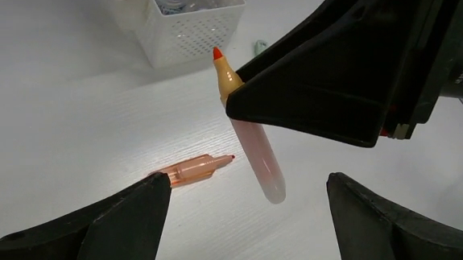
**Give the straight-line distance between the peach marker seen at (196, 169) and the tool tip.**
approximately 9.7 inches

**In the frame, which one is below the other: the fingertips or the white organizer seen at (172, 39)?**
the fingertips

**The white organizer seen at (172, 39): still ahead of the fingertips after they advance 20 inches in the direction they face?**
no

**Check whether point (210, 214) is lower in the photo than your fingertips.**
yes

